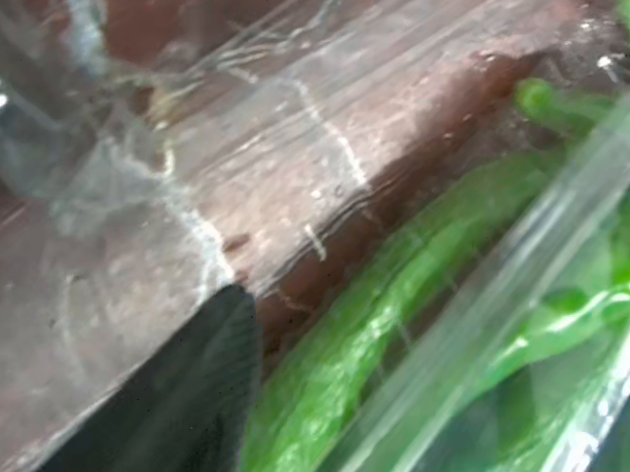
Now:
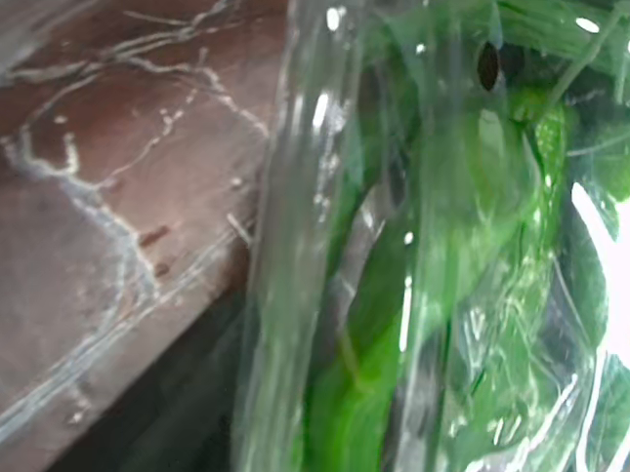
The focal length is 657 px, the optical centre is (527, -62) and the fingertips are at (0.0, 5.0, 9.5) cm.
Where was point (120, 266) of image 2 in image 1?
[203, 271]
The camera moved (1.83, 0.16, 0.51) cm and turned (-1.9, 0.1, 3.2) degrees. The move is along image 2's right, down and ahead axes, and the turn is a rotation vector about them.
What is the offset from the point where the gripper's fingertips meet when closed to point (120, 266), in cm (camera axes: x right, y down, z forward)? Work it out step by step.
Match in image 1: (203, 271)
Lens distortion: small
Without the rotation = (203, 271) rotated by (1.9, -0.1, -3.2) degrees = (225, 262)
Disparity in x = 225 − 120 = 105 px
Pixels from centre = 225 − 527 = -302 px
Depth = (focal length × move right − pixels from centre × move ahead) / disparity = (657 × 1.83 − (-302) × 0.51) / 105 = (1202.31 − (-154.02)) / 105 = 1356.33 / 105 = 12.9 cm
Right of the camera ≈ -8.0 cm
Down from the camera ≈ 6.0 cm
Offset = (right, down, depth) − fingertips = (-8.0, 6.0, 12.9) − (0.0, 5.0, 9.5) = (-8.0, 1.0, 3.4) cm
Between the fingers? no
